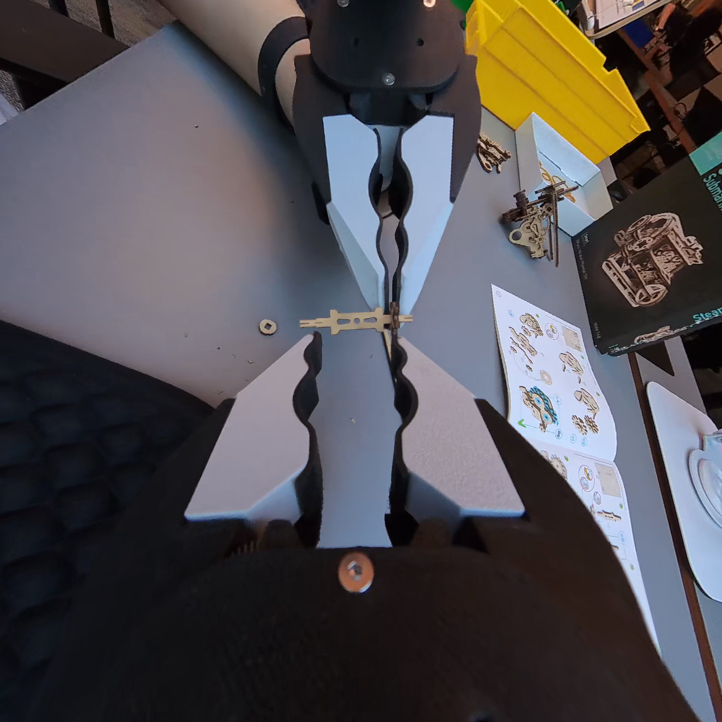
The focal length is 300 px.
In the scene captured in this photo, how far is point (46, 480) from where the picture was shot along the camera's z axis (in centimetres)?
10.9

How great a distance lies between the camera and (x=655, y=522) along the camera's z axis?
287mm

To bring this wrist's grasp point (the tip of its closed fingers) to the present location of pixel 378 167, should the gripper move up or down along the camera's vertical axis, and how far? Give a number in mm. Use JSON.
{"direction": "up", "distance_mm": 82}

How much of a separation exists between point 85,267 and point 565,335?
413 millimetres

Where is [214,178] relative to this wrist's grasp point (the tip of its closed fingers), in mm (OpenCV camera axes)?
(-99, -112, 55)

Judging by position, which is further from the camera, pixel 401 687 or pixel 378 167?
pixel 378 167

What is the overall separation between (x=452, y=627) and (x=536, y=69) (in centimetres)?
63.4

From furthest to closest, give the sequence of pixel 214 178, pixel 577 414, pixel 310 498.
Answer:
1. pixel 577 414
2. pixel 214 178
3. pixel 310 498

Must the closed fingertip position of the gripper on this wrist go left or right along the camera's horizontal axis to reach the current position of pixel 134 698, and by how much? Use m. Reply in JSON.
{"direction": "left", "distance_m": 0.027}

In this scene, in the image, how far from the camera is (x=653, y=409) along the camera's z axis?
35.8cm

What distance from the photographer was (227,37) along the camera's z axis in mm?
227

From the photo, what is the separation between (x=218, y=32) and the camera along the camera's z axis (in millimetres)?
228

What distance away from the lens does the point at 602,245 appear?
0.39 m

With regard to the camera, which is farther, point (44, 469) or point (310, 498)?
point (44, 469)

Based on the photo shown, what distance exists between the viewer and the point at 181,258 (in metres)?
0.18

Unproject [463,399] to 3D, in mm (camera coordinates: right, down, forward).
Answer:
(31, 12, 92)

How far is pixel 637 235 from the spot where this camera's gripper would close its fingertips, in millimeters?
407

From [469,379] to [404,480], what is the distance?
19.3 centimetres

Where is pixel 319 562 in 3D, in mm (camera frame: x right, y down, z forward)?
(-7, 34, 51)

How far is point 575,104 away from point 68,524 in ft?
2.31

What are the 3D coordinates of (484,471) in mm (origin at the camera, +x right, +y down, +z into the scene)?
(29, 26, 71)

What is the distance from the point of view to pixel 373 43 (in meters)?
0.14

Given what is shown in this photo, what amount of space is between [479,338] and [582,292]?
0.23m

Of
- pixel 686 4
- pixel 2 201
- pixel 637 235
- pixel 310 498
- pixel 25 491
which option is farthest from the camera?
pixel 686 4

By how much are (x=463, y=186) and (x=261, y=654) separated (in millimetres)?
424

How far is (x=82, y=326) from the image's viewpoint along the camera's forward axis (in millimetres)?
145

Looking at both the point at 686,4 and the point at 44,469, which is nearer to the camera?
the point at 44,469
